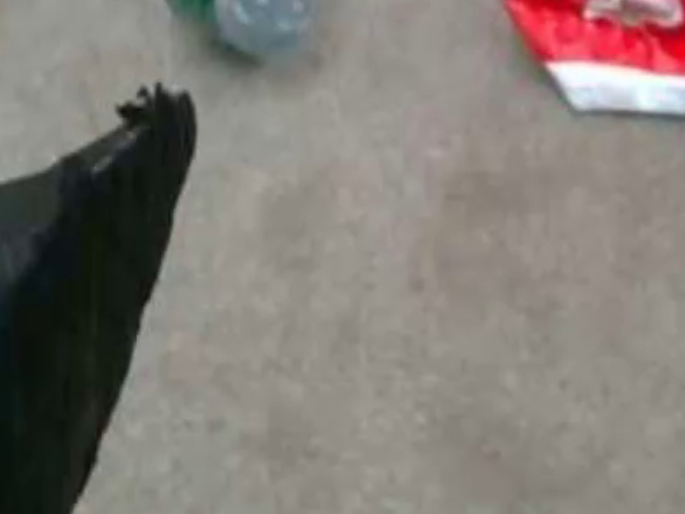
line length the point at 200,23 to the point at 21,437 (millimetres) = 415
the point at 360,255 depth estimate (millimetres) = 407
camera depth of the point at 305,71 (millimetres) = 494
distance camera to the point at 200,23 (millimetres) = 485
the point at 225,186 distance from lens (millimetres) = 454
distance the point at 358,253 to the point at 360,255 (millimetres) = 2
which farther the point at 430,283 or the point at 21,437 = point at 430,283
